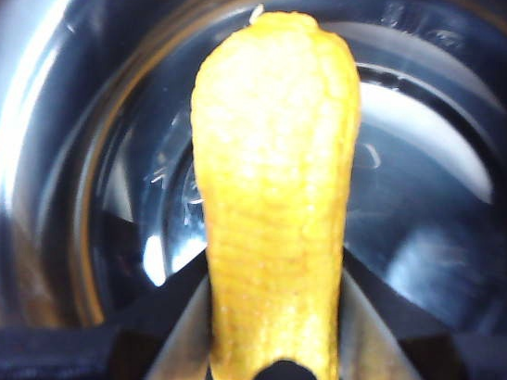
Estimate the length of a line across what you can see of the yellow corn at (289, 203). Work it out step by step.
Actual size ~ 3.4 cm
Edge pixels: (203, 203), (347, 203)
Size in pixels = 347 - 203 = 144 px
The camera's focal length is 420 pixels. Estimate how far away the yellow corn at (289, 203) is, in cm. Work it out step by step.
Depth = focal length * actual size / size in pixels = 420 * 3.4 / 144 = 9.9 cm
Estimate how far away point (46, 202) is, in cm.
13.9
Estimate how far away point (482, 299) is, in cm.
17.7
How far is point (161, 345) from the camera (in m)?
0.08
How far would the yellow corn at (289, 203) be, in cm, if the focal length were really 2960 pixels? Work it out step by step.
Depth = focal length * actual size / size in pixels = 2960 * 3.4 / 144 = 69.9 cm
